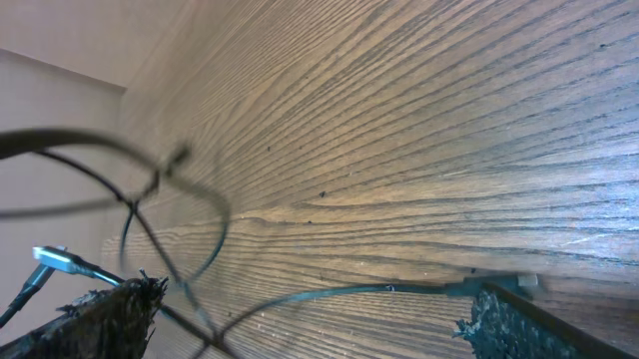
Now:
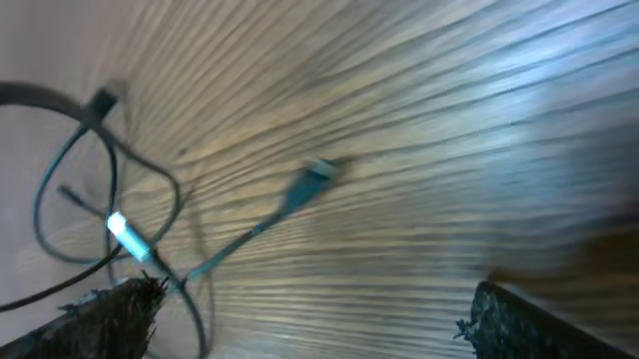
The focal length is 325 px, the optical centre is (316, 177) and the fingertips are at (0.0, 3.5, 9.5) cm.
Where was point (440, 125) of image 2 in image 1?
out of view
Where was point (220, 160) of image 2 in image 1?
[366, 213]
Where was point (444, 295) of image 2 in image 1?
out of view
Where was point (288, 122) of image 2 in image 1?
[459, 197]
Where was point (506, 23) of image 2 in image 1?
out of view
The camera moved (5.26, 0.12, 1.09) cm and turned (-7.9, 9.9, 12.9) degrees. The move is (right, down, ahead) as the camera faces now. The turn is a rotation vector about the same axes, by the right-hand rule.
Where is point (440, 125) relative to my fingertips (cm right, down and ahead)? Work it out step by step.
Match in image 1: out of view, so can't triangulate
Depth ≈ 10.9 cm
Right of the camera = (x - centre x) · depth / focal length = (440 - 316) · 10.9 / 325 = 4.2 cm
Down from the camera = (y - centre y) · depth / focal length = (125 - 177) · 10.9 / 325 = -1.7 cm
From the fingertips = (right, down, depth) - fingertips = (4.2, -1.7, 10.9) - (0.0, 3.5, 9.5) = (4.2, -5.2, 1.4) cm
Between the fingers? no
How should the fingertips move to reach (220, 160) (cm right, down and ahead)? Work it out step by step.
Match in image 1: (366, 213)
Lens distortion: small
Corrected for the turn = (366, 213) rotated by (7.9, -9.9, -12.9) degrees = (311, 163)
Disparity in x = 311 - 220 = 91 px
Pixels from centre = 311 - 316 = -5 px
Depth = (focal length · move right - pixels from centre · move ahead) / disparity = (325 · 5.26 - (-5) · 1.09) / 91 = (1709.5 - (-5.45)) / 91 = 1714.95 / 91 = 18.8 cm
Right of the camera = (x - centre x) · depth / focal length = (220 - 316) · 18.8 / 325 = -5.6 cm
Down from the camera = (y - centre y) · depth / focal length = (160 - 177) · 18.8 / 325 = -1.0 cm
From the fingertips = (right, down, depth) - fingertips = (-5.6, -1.0, 18.8) - (0.0, 3.5, 9.5) = (-5.6, -4.5, 9.3) cm
Between the fingers? no
